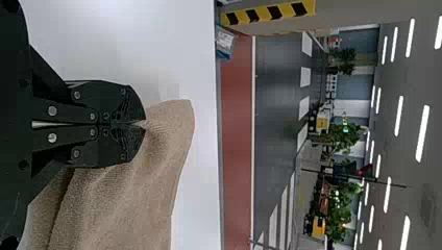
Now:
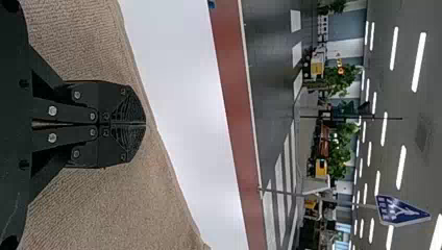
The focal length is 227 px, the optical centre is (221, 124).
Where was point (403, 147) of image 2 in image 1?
[407, 218]
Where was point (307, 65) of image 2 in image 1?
[312, 118]
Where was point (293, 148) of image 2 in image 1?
[291, 201]
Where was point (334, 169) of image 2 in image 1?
[332, 230]
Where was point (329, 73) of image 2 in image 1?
[335, 130]
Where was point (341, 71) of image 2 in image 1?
[346, 129]
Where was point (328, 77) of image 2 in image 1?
[333, 134]
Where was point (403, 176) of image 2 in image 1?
[407, 249]
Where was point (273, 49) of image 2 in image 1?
[281, 100]
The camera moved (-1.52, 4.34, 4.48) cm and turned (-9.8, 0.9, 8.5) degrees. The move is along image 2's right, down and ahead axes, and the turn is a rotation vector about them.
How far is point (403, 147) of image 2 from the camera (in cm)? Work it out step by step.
In image 1: (407, 218)
Lens distortion: small
With the camera's turn undone = (407, 218) rotated by (9.8, -0.9, -8.5) degrees = (402, 148)
Parallax in x = 402 - 403 = -1 px, too small to triangulate
Estimated depth: about 558.2 cm
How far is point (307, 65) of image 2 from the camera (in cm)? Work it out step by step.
In image 1: (312, 118)
Lens distortion: small
With the camera's turn undone = (312, 118) rotated by (9.8, -0.9, -8.5) degrees = (305, 65)
Parallax in x = 305 - 307 = -2 px, too small to triangulate
Estimated depth: about 826.5 cm
